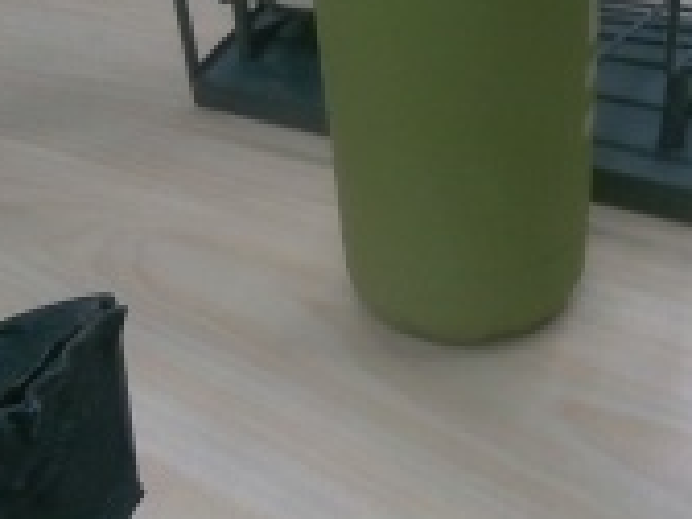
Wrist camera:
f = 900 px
(1) What distance is the spot at pixel (x=315, y=315) from the camera at? Tell me briefly.
Solution: 26.4 cm from the camera.
(2) Is the spot at pixel (x=47, y=10) more in the foreground than the spot at pixel (x=261, y=290)?
Solution: no
(3) Let me know the depth of the spot at pixel (x=113, y=208). Answer in a sentence.
Solution: The camera is 32.9 cm from the spot at pixel (x=113, y=208).
(4) Which lies at a shorter distance from the camera: the spot at pixel (x=187, y=339) or the spot at pixel (x=558, y=405)? Tell me briefly.
Solution: the spot at pixel (x=558, y=405)
